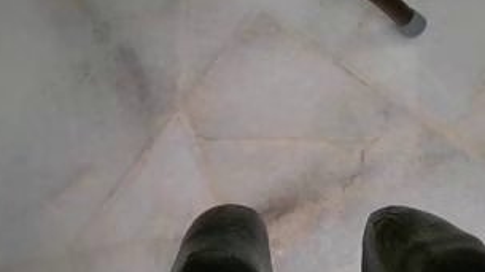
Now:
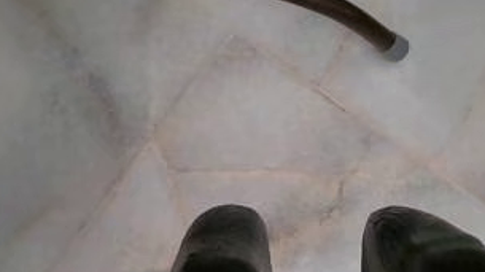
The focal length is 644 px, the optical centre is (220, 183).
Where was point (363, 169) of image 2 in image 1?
[383, 139]
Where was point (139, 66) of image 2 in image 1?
[167, 40]
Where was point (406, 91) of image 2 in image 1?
[423, 65]
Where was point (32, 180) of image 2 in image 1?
[64, 148]
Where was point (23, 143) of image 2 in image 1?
[55, 113]
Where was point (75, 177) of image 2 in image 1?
[106, 145]
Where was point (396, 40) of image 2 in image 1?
[414, 16]
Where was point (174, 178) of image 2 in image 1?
[202, 147]
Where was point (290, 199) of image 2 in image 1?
[314, 167]
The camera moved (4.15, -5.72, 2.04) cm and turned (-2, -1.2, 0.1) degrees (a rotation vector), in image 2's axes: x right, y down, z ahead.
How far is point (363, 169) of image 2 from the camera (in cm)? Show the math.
In image 1: (383, 139)
Lens distortion: small
Without the rotation = (383, 139) rotated by (2, 1.2, -0.1) degrees = (398, 116)
Disparity in y = 116 − 169 = -53 px
Pixels from centre = 116 − 183 = -67 px
Depth = (focal length × move down − pixels from centre × move ahead) / disparity = (644 × (-5.72) − (-67) × 2.04) / (-53) = (-3683.68 − (-136.68)) / (-53) = -3547 / (-53) = 66.9 cm
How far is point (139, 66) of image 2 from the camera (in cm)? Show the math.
In image 1: (167, 40)
Lens distortion: small
Without the rotation = (167, 40) rotated by (2, 1.2, -0.1) degrees = (180, 17)
Disparity in y = 17 − 66 = -49 px
Pixels from centre = 17 − 183 = -166 px
Depth = (focal length × move down − pixels from centre × move ahead) / disparity = (644 × (-5.72) − (-166) × 2.04) / (-49) = (-3683.68 − (-338.64)) / (-49) = -3345.04 / (-49) = 68.3 cm
